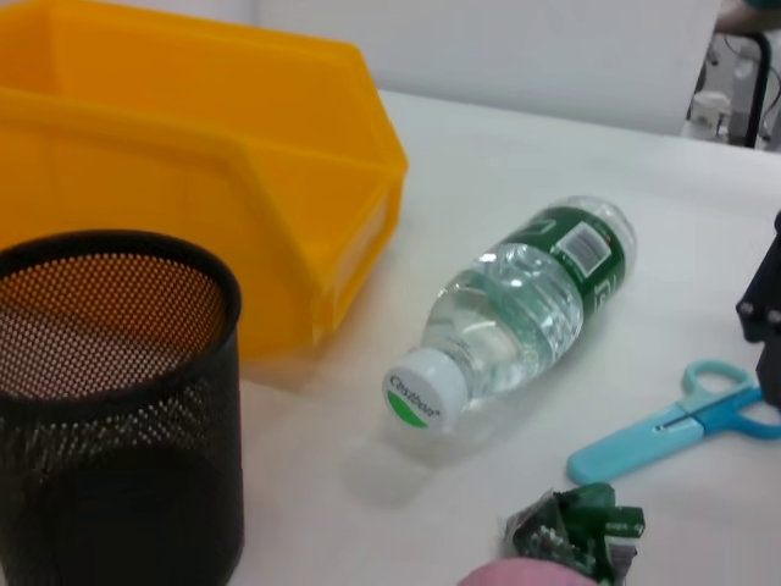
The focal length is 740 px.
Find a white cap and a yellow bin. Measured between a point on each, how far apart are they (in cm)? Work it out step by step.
White cap: pixel (424, 390), depth ~ 28.7 cm
Yellow bin: pixel (242, 141), depth ~ 28.0 cm
Difference in the image plane ~ 11.7 cm
Depth difference = 28.7 - 28.0 = 0.7 cm
Total distance = sqrt(difference in the image plane**2 + depth difference**2) = sqrt(11.7**2 + 0.7**2) = 11.7 cm
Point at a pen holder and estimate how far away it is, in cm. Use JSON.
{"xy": [120, 430], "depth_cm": 19.0}
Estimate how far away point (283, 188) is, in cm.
42.7
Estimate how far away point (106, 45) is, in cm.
41.3
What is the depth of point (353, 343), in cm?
37.3
